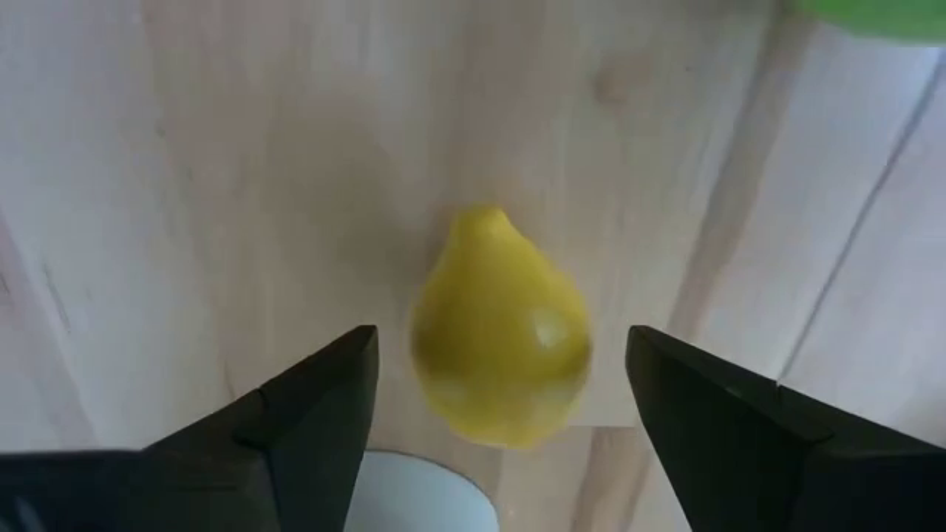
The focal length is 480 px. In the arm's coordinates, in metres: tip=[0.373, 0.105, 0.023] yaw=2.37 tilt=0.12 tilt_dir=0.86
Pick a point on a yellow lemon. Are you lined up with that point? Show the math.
Yellow lemon: pixel (503, 339)
Going straight down, the gripper lands at: (518, 346)
Gap right in the picture ≈ -0.003 m
Gap up in the picture ≈ 0.004 m
Picture right, in the arm's axes = (cos(yaw), sin(yaw)) = (cos(2.37), sin(2.37)) = (-0.717, 0.697)
Picture up, in the arm's axes = (-sin(yaw), cos(yaw)) = (-0.697, -0.717)
Move = gap right * picture right + gap up * picture up = -0.003 * (-0.717, 0.697) + 0.004 * (-0.697, -0.717) = (-0.001, -0.005) m
Target = tip + move = (0.373, 0.105) + (-0.001, -0.005) = (0.372, 0.100) m
Length of the move = sqrt((-0.001)^2 + (-0.005)^2) = 0.005 m
Lined up (within 0.02 m)? 0.005 < 0.02, so yes
